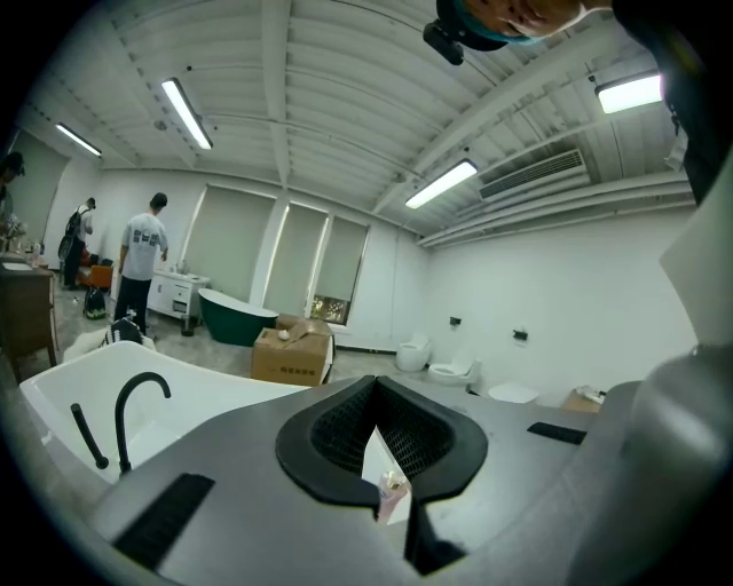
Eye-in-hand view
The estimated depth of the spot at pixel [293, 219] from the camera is 2.8 meters.
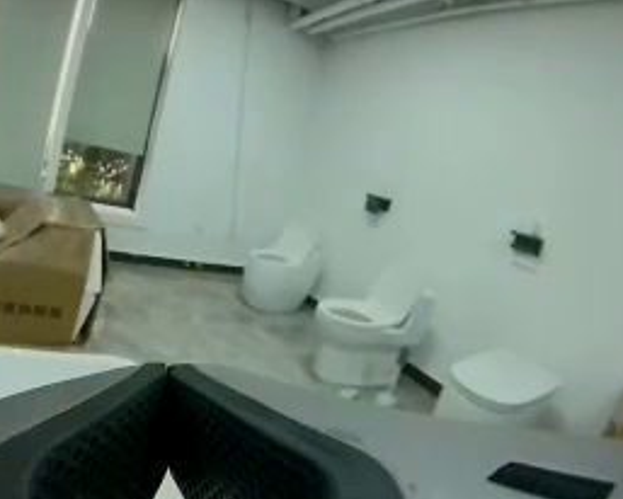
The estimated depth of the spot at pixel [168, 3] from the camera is 2.4 meters.
